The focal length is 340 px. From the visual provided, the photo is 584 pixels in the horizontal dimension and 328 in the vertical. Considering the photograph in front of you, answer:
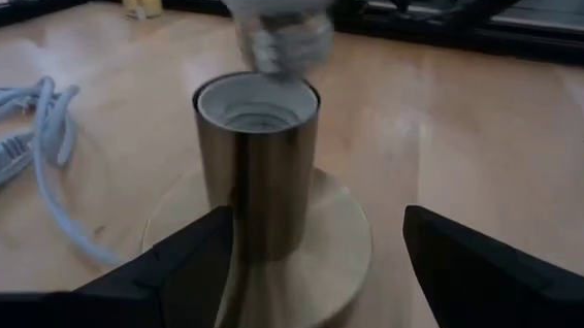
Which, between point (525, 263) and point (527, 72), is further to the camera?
point (527, 72)

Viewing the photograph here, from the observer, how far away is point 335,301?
127mm

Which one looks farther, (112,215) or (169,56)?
(169,56)

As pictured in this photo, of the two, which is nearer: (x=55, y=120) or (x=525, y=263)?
(x=525, y=263)

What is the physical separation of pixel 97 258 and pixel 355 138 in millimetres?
175

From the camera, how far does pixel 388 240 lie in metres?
0.172

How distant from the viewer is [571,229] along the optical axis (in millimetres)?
186

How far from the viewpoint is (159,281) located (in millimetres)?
60

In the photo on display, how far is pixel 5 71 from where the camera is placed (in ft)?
0.978

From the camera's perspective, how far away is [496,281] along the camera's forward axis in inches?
2.59

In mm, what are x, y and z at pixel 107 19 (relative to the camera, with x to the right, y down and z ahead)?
(-245, -193, 436)

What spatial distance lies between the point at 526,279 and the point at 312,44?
0.072 m

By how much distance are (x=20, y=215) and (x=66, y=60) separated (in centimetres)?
21.9

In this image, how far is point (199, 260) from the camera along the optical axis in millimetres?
76

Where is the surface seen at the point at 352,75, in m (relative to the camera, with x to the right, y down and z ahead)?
(0.059, -0.087, 0.328)

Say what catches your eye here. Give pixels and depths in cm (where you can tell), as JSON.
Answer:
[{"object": "white cord", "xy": [26, 153]}, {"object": "lightbulb", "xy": [280, 19]}, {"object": "socket", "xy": [255, 168], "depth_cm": 10.4}]

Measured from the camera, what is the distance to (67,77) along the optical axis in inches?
11.55

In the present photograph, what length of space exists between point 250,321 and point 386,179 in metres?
0.126
